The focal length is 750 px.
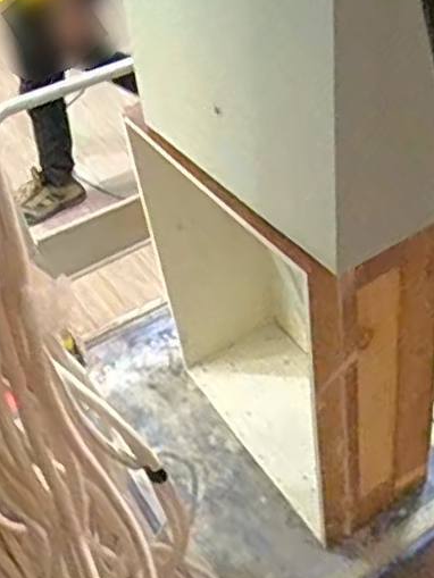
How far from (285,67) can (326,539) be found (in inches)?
36.51

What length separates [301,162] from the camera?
34.72 inches

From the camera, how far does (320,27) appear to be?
741 mm

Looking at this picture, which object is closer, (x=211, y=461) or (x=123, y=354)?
(x=211, y=461)

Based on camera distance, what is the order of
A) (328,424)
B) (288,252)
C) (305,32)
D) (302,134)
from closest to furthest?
(305,32) < (302,134) < (288,252) < (328,424)

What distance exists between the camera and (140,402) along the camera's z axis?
1.779 metres

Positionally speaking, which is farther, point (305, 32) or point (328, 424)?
point (328, 424)

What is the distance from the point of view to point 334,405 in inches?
46.30

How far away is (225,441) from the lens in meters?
1.641

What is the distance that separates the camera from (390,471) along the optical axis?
1357 mm

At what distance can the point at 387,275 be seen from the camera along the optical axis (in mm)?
1035

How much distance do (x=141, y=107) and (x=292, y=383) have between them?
68.5 centimetres

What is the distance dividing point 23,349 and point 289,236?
0.520 metres

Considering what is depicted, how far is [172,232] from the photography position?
1.576 metres

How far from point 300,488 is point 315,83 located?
3.092 feet

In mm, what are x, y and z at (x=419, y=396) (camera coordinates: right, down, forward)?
(357, 189, 1315)

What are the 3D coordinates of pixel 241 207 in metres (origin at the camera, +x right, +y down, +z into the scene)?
(0.035, -0.116, 1.057)

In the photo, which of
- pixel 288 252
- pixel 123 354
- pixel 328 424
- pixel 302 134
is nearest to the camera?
pixel 302 134

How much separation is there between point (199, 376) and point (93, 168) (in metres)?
1.369

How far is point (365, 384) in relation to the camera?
1.189 meters

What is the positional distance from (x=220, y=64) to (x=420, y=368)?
62.5cm

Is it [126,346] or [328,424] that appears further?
[126,346]

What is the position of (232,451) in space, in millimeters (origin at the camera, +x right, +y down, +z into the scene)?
(35, 341, 1621)
